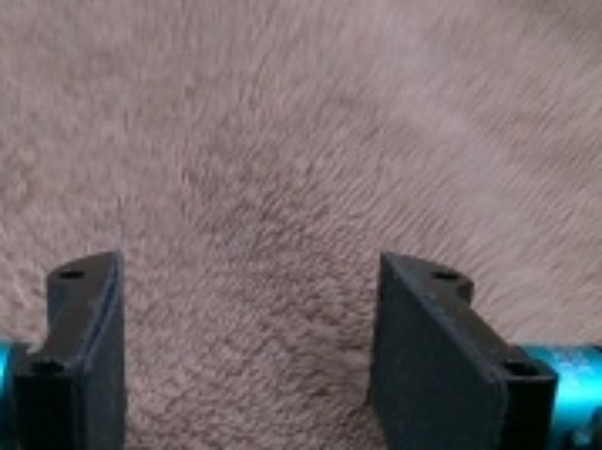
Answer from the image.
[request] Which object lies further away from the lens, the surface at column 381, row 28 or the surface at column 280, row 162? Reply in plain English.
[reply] Seen from the camera, of the surface at column 381, row 28 and the surface at column 280, row 162 the further one is the surface at column 381, row 28.
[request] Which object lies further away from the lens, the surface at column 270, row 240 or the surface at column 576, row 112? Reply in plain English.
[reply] Seen from the camera, of the surface at column 270, row 240 and the surface at column 576, row 112 the further one is the surface at column 576, row 112.
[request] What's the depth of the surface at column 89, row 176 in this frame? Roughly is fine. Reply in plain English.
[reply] Measured from the camera, the surface at column 89, row 176 is 14 cm away.
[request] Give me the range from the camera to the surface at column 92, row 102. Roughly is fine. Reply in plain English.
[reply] The image puts the surface at column 92, row 102 at a depth of 16 cm.
